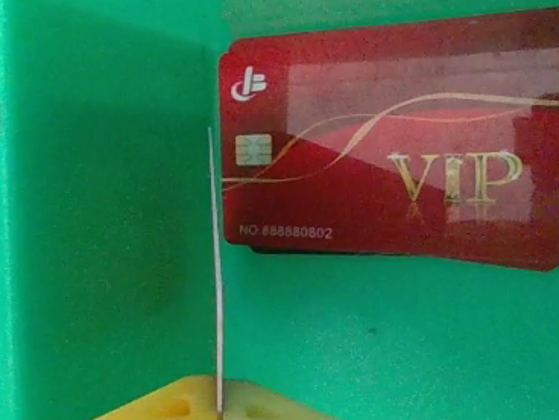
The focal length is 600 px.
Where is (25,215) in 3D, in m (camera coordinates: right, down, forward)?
(-0.051, 0.001, 0.116)

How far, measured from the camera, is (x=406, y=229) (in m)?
0.15

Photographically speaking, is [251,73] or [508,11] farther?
[251,73]

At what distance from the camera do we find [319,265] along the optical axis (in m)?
0.17

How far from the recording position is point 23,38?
0.11m

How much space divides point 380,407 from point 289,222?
0.06m

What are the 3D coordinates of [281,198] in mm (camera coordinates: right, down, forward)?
(0, -3, 161)

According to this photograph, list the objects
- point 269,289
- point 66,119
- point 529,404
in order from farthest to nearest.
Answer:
1. point 269,289
2. point 529,404
3. point 66,119

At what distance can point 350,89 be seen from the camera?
15.1cm

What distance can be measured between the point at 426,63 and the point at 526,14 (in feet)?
0.07

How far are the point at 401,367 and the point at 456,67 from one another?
77mm

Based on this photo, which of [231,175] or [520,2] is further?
[231,175]

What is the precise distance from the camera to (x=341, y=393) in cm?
16.9

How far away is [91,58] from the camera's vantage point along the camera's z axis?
0.13 meters

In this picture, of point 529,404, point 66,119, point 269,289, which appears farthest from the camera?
point 269,289

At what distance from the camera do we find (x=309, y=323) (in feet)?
0.56

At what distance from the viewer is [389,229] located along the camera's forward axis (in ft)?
0.49

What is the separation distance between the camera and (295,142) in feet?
0.52

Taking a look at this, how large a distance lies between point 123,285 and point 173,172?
34 millimetres

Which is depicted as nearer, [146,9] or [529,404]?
[146,9]

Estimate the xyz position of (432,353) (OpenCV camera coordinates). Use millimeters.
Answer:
(38, 36, 157)

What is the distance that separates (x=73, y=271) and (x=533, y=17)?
11.4cm

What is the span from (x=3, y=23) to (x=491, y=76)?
104mm
